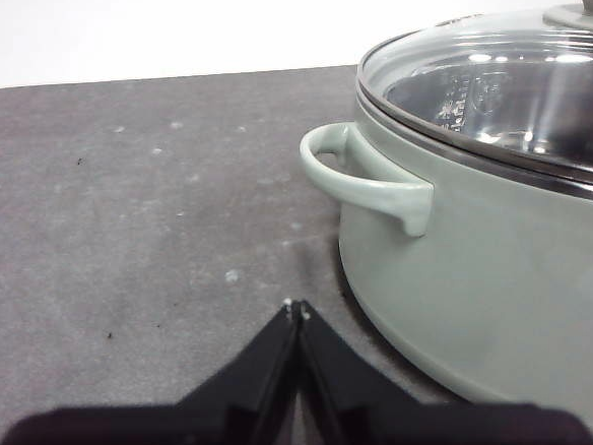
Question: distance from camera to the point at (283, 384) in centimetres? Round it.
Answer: Approximately 10 cm

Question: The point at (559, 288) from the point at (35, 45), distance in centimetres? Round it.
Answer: Approximately 72 cm

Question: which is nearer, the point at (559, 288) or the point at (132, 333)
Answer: The point at (559, 288)

